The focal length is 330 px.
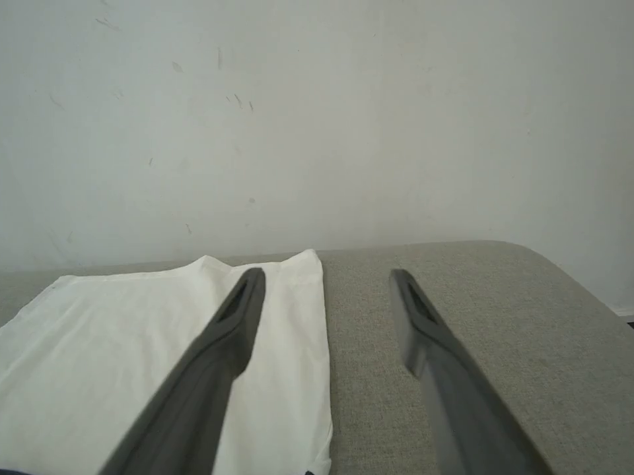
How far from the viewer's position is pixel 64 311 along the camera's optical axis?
372 millimetres

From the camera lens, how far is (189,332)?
0.318m

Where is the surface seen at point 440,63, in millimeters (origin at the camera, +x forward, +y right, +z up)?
(470, 182, 259)

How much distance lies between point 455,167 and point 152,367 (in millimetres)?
517

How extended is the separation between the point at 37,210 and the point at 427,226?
70.6 cm

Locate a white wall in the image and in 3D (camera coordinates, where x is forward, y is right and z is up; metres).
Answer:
(331, 119), at (0.508, 0.022, 0.186)

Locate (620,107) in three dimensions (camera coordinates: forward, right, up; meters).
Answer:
(0.496, 0.497, 0.214)

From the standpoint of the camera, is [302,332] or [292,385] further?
[302,332]

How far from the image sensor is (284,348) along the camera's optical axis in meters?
0.293

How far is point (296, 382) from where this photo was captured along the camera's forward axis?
26.1 cm

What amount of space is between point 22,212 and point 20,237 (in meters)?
0.059

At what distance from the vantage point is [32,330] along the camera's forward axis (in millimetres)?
343

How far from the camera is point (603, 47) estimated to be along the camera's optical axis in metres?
0.455

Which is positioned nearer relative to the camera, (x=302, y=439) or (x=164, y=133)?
(x=302, y=439)

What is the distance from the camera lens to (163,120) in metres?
0.507

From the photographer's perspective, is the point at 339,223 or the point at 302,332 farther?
the point at 339,223

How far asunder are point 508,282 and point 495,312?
7.6cm

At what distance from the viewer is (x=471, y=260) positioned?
0.440 meters
